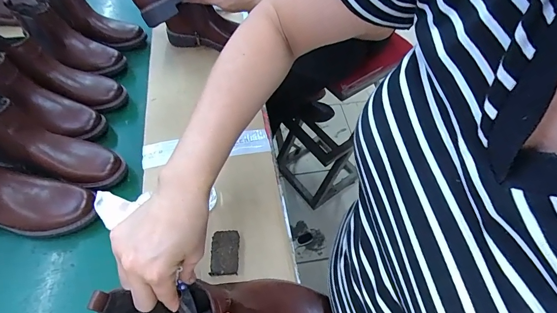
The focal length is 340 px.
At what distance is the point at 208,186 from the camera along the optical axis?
1.040ft

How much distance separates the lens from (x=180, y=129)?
780 mm

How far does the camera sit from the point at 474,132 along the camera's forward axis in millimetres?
197

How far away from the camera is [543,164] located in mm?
163

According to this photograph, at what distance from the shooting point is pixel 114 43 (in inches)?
33.30

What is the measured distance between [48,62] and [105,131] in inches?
6.96

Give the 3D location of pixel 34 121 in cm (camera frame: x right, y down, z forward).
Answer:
(-45.9, -6.6, 63.4)

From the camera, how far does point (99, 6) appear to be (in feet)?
3.259

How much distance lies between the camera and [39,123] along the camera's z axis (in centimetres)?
64.1

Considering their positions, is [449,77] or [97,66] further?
[97,66]

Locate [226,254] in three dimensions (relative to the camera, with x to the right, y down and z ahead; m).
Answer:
(-0.083, 0.157, 0.539)

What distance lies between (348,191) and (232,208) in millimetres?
972

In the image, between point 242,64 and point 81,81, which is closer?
point 242,64

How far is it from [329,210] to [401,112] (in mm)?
1217

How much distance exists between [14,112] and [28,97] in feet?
0.208

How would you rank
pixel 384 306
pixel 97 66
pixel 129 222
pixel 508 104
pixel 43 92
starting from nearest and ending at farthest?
pixel 508 104
pixel 384 306
pixel 129 222
pixel 43 92
pixel 97 66

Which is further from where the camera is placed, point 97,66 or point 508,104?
point 97,66

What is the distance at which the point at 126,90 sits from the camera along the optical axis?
30.42 inches

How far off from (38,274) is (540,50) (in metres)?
0.703

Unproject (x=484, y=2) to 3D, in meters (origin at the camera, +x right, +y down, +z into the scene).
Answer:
(0.121, -0.091, 0.197)

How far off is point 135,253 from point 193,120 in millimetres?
132

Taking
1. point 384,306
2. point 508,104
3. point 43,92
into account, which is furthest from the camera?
point 43,92

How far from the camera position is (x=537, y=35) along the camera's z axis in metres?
0.163
